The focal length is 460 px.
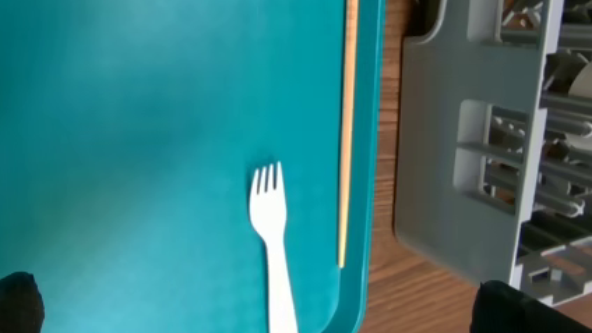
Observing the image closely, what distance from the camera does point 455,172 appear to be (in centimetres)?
30.4

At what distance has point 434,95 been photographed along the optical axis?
12.01 inches

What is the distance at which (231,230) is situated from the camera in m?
0.304

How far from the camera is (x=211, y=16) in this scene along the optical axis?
0.253 metres

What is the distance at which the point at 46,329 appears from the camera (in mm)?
271

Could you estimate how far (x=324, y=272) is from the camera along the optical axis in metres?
0.350

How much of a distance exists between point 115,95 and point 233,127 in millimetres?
74

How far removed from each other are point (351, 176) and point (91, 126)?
0.177 meters

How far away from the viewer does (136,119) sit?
0.254 m

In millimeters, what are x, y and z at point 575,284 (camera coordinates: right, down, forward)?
(184, 78, 320)

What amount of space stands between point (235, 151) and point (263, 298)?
0.116 meters

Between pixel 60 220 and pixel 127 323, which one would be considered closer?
pixel 60 220

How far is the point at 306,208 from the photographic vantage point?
324 millimetres

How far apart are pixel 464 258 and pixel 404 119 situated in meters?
0.103

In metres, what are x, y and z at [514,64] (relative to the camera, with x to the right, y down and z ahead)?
(0.117, -0.055, 0.251)

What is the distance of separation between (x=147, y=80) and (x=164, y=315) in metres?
0.158

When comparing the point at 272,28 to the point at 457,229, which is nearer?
the point at 272,28

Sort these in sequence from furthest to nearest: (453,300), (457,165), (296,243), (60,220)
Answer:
(453,300), (296,243), (457,165), (60,220)

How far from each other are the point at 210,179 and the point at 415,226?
16.0cm

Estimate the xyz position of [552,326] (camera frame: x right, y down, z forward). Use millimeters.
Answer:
(41, 26, 78)

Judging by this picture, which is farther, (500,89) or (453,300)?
(453,300)

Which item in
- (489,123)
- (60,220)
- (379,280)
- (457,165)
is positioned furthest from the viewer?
(379,280)

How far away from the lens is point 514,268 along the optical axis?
0.282m
